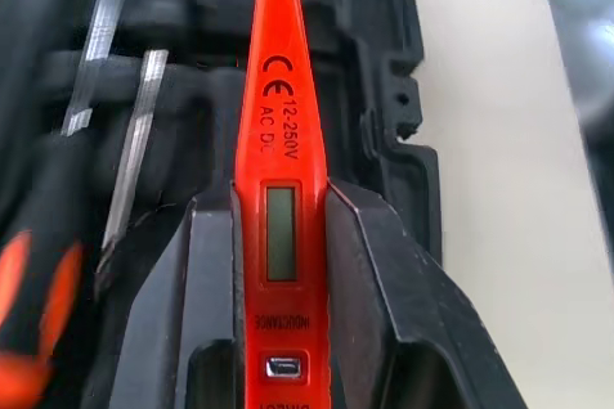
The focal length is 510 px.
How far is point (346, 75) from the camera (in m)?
0.19
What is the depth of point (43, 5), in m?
0.18
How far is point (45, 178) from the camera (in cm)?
15.7
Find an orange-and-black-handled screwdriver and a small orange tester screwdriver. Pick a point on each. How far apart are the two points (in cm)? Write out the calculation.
Orange-and-black-handled screwdriver: at (27, 304), depth ≈ 13.9 cm
Small orange tester screwdriver: at (279, 160), depth ≈ 9.3 cm
Gap across the image ≈ 7.6 cm
Depth gap = 13.9 − 9.3 = 4.6 cm
Distance = √(gap across the image² + depth gap²) = √(7.6² + 4.6²) = 8.9 cm
